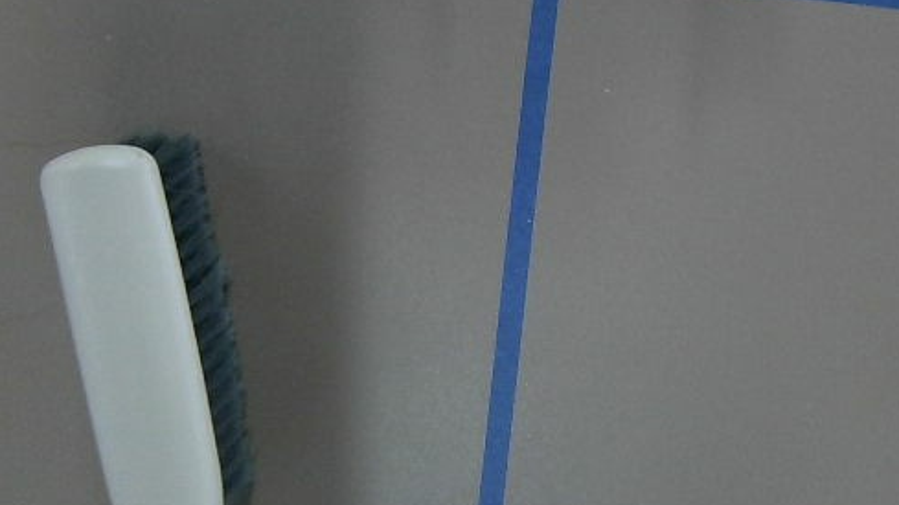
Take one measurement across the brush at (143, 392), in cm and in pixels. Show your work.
Physical size ~ 5.7 cm
Edge pixels: (88, 404), (239, 372)
Apparent size = sqrt((239 - 88)**2 + (404 - 372)**2) = 154 px
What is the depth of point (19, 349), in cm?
33.1
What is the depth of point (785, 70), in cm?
33.4
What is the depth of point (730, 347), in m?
0.345
